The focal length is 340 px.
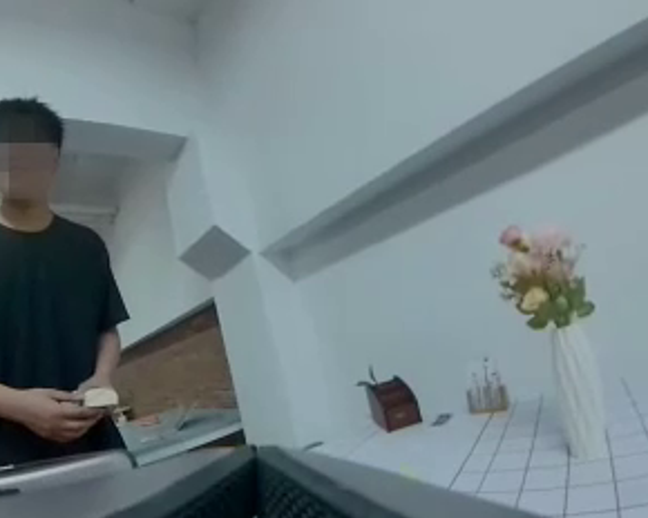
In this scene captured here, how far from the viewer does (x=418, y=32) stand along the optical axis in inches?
36.78

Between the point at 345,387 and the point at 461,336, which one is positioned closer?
the point at 461,336

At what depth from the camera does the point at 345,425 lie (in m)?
1.310

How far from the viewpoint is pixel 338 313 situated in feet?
4.421

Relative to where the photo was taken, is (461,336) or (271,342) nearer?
(461,336)

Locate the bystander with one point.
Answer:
[12,313]

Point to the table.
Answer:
(595,487)

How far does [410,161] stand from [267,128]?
0.688m

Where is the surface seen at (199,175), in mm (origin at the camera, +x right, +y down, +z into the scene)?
(-550, -386, 1428)

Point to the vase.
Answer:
[575,391]

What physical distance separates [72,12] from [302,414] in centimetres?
231.3

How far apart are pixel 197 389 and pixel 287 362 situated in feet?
4.254

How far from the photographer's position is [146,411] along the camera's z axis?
2991 millimetres

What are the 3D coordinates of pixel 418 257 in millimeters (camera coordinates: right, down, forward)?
(315, -5, 1123)

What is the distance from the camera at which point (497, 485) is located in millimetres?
447

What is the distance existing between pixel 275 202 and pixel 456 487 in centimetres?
115.0

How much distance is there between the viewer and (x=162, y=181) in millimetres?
2268

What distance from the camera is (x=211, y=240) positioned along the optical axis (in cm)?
141.3

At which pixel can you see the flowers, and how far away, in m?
(546, 280), 0.475 m

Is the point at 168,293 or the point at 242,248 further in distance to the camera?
the point at 168,293

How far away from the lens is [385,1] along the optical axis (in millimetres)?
998
